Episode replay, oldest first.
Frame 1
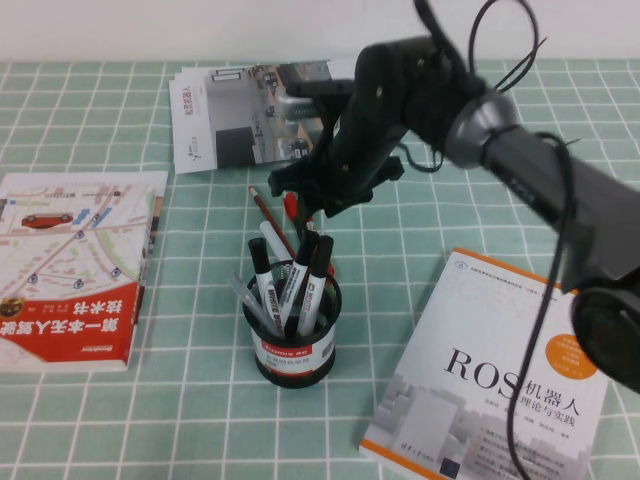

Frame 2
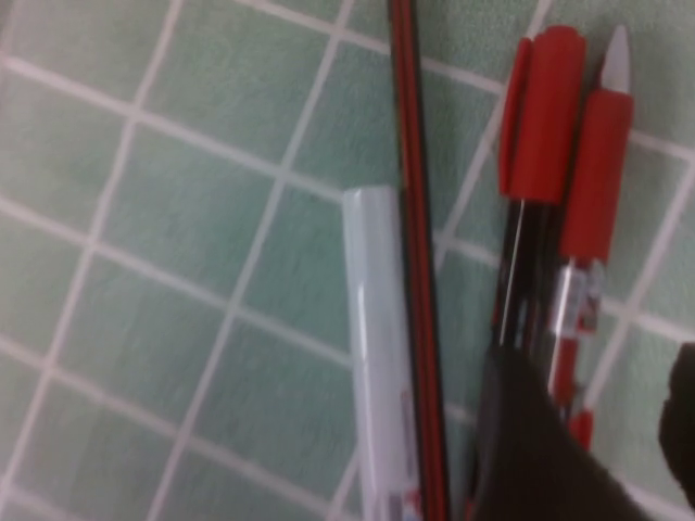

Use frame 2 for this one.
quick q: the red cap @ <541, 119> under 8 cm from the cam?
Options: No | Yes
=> No
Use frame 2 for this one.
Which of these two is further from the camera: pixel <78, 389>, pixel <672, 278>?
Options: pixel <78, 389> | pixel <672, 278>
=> pixel <78, 389>
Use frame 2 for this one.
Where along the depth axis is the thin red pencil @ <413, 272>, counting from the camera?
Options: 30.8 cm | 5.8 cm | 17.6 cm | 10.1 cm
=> 17.6 cm
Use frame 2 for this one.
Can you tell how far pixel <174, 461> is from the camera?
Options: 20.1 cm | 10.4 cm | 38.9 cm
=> 20.1 cm
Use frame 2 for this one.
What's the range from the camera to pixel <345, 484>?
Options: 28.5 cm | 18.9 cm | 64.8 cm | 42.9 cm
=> 18.9 cm
